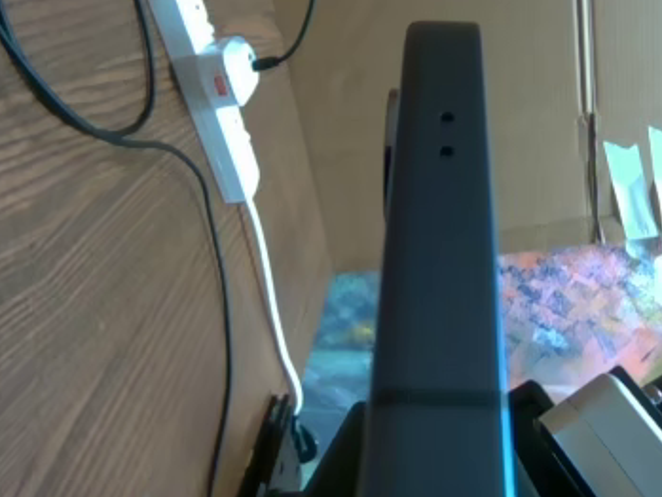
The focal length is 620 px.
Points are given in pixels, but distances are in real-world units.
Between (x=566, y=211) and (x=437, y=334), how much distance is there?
3.135 feet

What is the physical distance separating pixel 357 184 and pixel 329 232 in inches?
3.77

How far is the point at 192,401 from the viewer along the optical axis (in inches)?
19.67

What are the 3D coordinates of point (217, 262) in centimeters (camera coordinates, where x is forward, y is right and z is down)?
(57.5, -10.1, 1.2)

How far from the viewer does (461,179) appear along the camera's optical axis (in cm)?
8.6

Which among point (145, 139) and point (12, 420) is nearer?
point (12, 420)

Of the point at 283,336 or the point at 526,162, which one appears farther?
the point at 526,162

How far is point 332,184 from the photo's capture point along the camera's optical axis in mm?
983

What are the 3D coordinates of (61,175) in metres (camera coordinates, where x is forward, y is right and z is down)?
(0.372, -0.154, -0.043)

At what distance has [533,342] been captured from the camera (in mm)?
1068

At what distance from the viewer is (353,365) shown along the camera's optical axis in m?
1.120

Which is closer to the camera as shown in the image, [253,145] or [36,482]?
[36,482]

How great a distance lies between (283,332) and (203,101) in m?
0.295

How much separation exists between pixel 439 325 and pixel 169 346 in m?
0.424

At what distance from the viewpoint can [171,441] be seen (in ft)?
1.509

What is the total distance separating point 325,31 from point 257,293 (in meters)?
0.426

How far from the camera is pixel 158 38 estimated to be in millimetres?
509

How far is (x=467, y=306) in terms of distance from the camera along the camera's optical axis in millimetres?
75

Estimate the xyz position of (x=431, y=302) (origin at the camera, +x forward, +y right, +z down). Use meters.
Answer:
(0.075, 0.012, 0.007)

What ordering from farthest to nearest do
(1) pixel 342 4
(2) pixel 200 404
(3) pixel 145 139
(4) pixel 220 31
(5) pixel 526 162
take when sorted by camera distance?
1. (5) pixel 526 162
2. (1) pixel 342 4
3. (4) pixel 220 31
4. (2) pixel 200 404
5. (3) pixel 145 139

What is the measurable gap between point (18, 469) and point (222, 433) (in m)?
0.242

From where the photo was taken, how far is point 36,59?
36.0 centimetres

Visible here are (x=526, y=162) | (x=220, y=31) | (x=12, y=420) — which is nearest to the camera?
(x=12, y=420)
